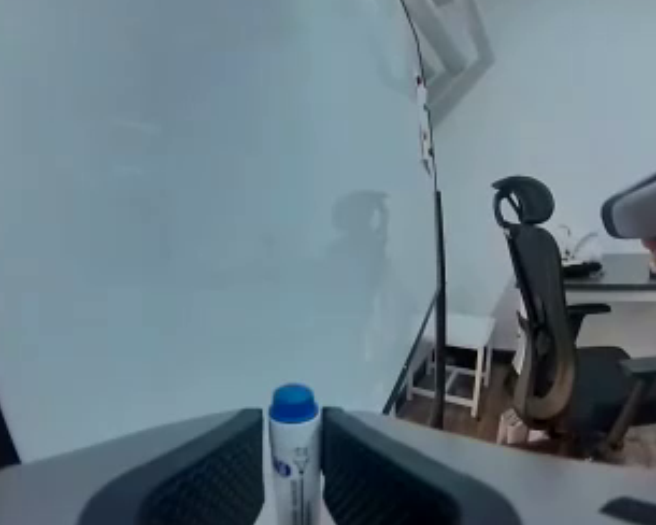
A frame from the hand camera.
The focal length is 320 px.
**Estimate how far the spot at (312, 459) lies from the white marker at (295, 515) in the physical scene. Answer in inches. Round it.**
About 1 in, straight-line.

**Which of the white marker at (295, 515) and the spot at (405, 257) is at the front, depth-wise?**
The white marker at (295, 515) is nearer the lens.

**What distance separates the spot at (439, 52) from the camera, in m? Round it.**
I'd estimate 1.71 m.

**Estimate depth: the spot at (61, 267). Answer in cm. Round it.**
Its depth is about 7 cm.

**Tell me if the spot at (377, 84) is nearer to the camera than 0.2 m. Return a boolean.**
False

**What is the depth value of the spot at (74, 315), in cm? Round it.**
The camera is 8 cm from the spot at (74, 315).

